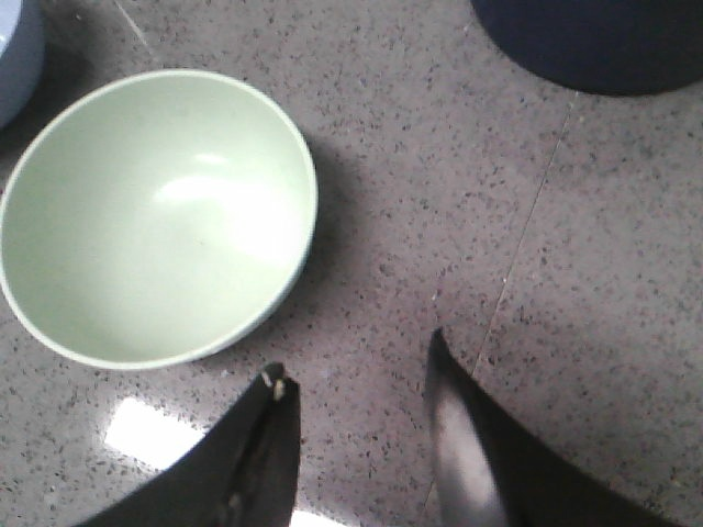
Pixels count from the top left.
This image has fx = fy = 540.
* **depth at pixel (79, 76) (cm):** 31
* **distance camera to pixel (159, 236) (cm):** 27
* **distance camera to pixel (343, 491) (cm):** 23
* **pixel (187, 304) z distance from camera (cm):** 26
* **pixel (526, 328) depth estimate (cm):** 25
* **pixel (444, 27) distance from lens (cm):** 31
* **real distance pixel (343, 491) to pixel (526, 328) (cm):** 11
